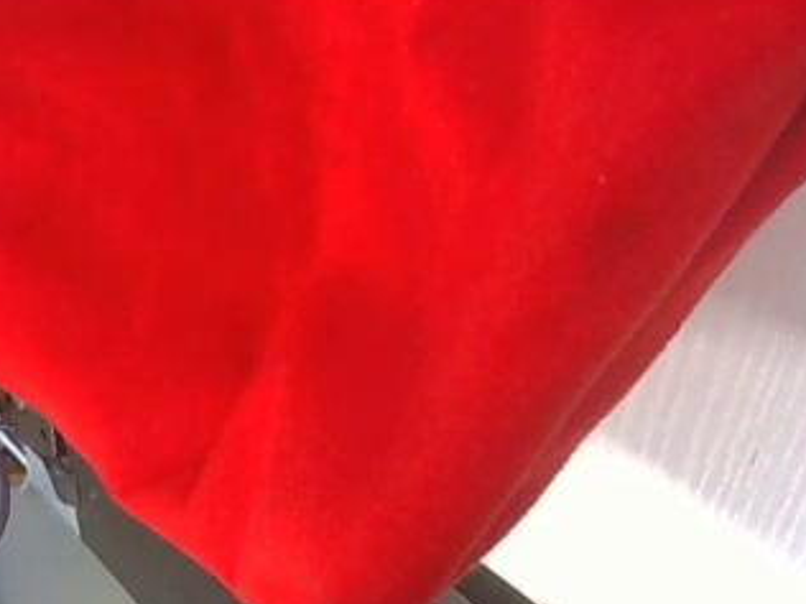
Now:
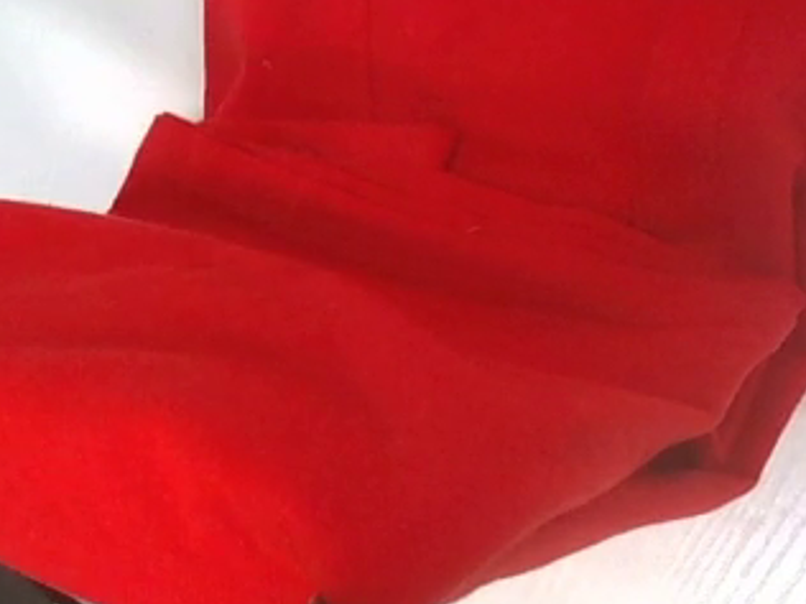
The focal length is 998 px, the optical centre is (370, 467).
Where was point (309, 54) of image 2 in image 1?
out of view
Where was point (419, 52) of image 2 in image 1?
out of view
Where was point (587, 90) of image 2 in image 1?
out of view
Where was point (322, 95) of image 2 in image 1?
out of view
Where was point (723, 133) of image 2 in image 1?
out of view
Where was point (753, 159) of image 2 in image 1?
out of view
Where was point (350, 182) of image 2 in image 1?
out of view
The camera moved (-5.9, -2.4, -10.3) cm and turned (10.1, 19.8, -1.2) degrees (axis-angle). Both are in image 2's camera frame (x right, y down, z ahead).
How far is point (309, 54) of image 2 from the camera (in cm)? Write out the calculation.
Same point in image 1: out of view, so can't triangulate
Depth ≈ 31.0 cm
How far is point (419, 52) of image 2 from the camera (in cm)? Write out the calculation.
Same point in image 1: out of view, so can't triangulate
Depth ≈ 29.6 cm
